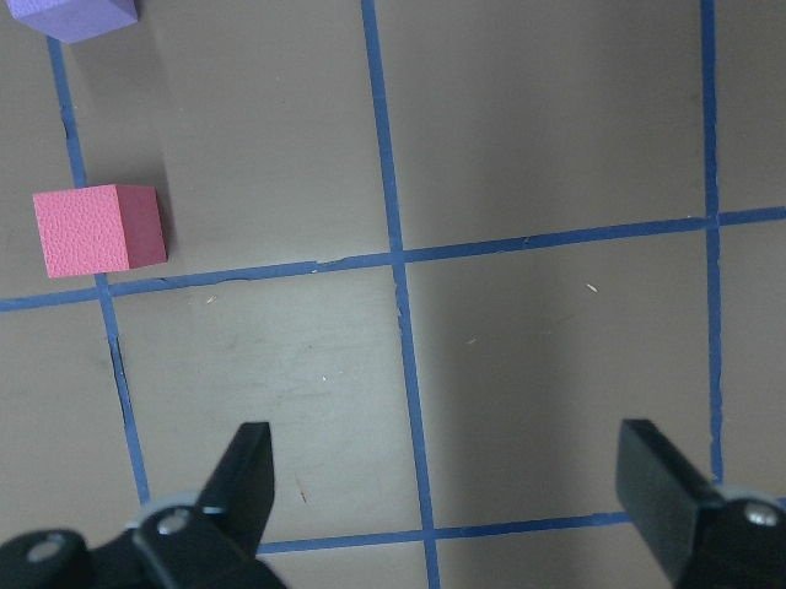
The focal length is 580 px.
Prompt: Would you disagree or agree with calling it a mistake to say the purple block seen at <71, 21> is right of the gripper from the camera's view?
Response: agree

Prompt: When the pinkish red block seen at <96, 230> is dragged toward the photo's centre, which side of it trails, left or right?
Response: left

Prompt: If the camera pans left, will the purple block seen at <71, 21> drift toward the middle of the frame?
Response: yes

